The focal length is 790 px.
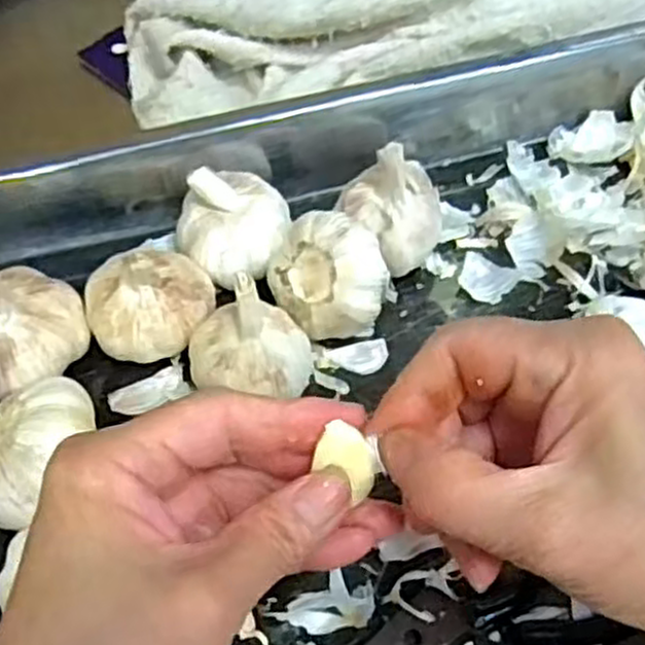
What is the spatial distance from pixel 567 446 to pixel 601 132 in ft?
0.94

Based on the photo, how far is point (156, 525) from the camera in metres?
0.21

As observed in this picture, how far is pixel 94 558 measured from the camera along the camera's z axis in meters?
0.19

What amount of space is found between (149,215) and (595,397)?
30.1 cm

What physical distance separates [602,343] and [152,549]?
128 mm

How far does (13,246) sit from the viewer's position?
0.41 metres

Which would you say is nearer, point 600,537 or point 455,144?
point 600,537

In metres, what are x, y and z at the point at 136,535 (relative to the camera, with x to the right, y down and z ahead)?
(-0.048, 0.055, 0.201)

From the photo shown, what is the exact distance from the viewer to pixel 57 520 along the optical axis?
199mm

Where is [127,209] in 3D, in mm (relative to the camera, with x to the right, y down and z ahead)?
(-107, -61, 436)

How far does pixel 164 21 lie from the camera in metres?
0.47

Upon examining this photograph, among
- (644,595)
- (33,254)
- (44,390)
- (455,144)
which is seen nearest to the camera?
(644,595)

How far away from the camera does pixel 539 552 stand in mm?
193

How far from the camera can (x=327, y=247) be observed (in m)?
0.36

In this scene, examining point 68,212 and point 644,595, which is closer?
point 644,595

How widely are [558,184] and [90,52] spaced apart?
30.3 centimetres

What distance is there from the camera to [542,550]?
0.19 metres

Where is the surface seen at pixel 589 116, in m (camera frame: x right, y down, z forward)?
(0.147, -0.113, 0.443)

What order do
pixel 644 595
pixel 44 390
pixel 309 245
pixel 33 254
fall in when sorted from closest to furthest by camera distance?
pixel 644 595 → pixel 44 390 → pixel 309 245 → pixel 33 254

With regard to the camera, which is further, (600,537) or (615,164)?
(615,164)

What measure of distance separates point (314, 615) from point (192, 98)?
0.954 feet

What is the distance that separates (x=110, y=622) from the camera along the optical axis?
18.5 centimetres

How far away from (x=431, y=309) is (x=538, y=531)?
20.8 centimetres
